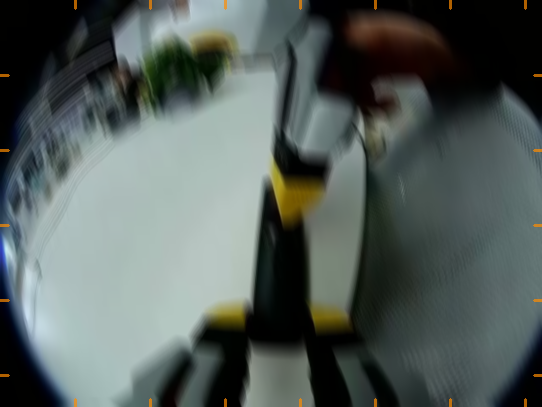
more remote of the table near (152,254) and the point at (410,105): The point at (410,105).
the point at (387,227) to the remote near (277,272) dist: 10.8 cm.
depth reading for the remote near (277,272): 12.6 cm.
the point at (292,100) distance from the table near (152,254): 18.2 cm.
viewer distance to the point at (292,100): 7.6 cm.
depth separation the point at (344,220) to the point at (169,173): 5.0 cm.
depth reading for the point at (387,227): 14.5 cm.
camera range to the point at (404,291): 10.0 cm.
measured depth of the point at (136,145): 29.7 cm.
